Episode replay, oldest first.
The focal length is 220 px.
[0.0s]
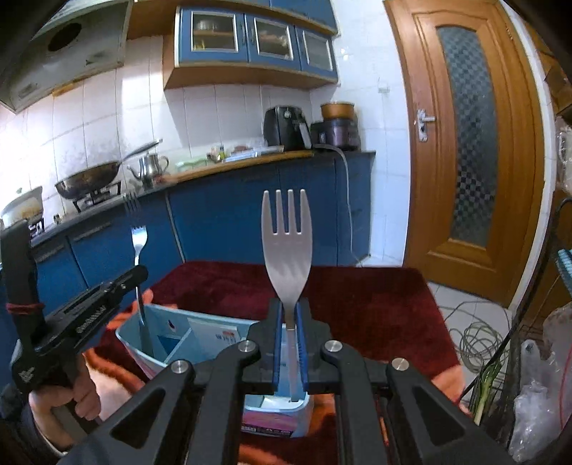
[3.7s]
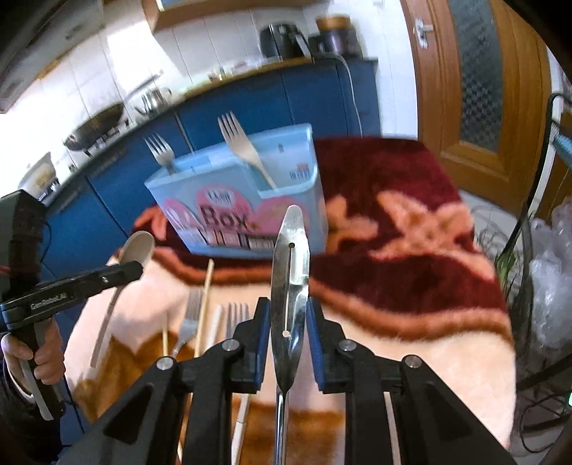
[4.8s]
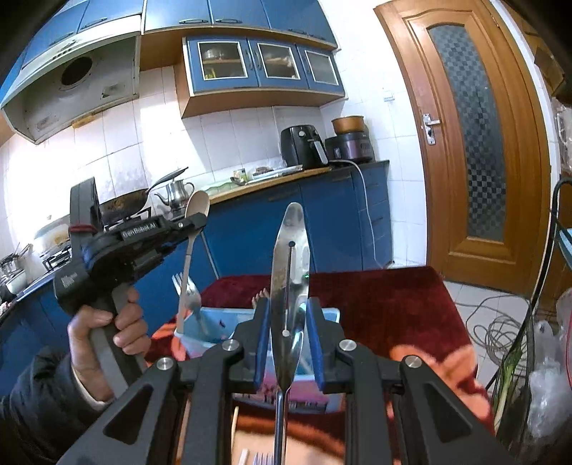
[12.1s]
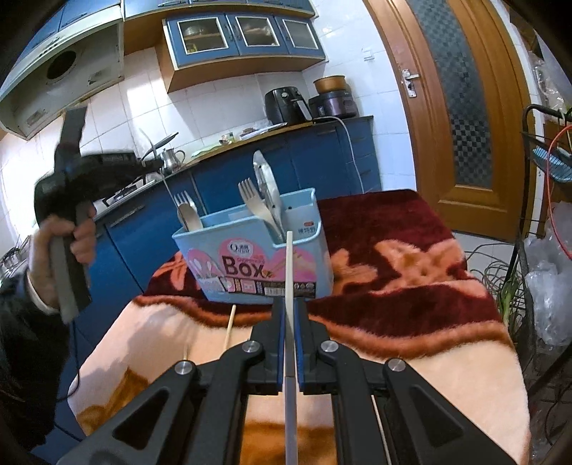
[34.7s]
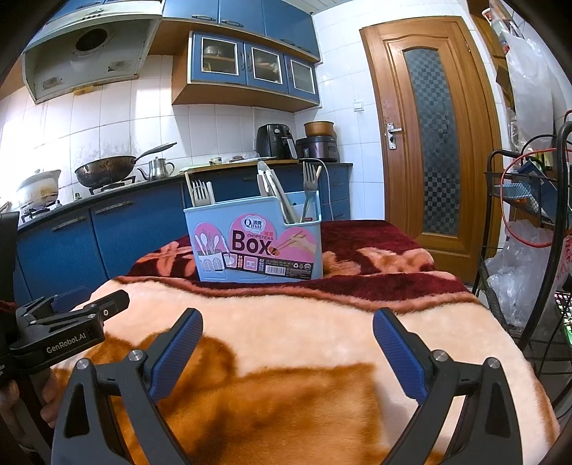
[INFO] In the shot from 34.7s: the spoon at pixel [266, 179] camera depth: 302 mm
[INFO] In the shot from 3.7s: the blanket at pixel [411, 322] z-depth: 145 mm
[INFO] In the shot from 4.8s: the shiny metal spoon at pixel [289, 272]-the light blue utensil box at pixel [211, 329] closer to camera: the shiny metal spoon
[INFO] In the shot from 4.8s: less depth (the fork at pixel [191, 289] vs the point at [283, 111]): the fork at pixel [191, 289]
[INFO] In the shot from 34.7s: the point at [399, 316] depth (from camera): 185 mm
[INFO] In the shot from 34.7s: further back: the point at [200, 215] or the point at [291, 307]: the point at [200, 215]
